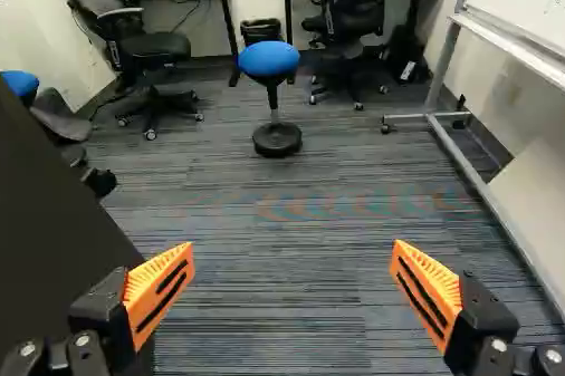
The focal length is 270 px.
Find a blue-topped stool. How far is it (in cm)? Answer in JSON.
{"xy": [267, 61], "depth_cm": 128.5}
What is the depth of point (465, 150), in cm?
160.5
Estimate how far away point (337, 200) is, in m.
1.384
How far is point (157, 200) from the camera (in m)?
1.468
